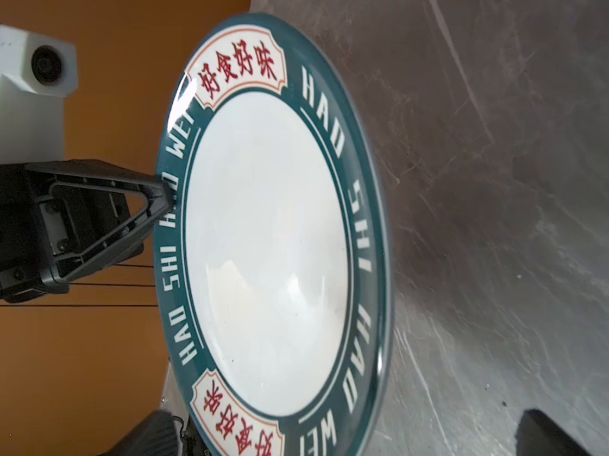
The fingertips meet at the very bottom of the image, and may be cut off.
Query: Distance between end-effector fingertips and the top plate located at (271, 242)?
Result: 8.2 cm, roughly.
